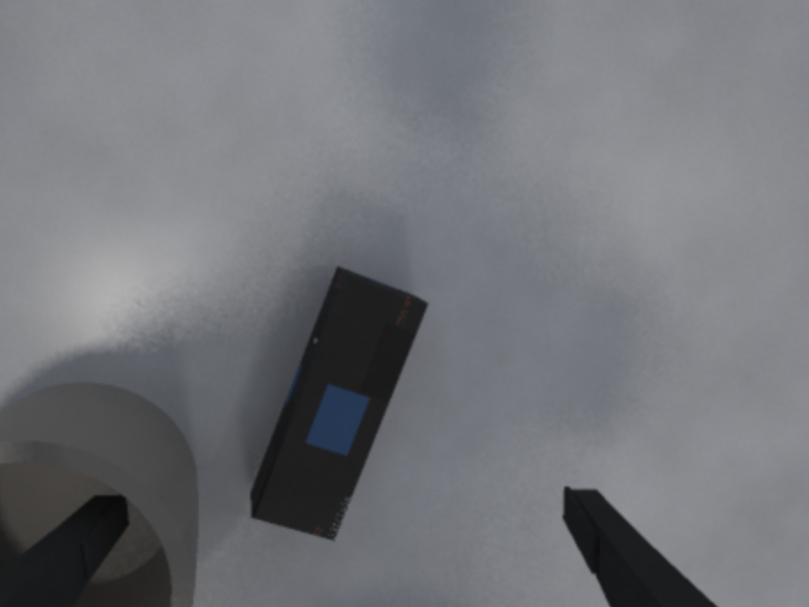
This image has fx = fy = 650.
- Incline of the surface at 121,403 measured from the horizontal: 85°
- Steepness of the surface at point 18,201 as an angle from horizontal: 0°
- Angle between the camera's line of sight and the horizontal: 74°
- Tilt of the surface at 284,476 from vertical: 90°
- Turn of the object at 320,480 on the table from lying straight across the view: 68°
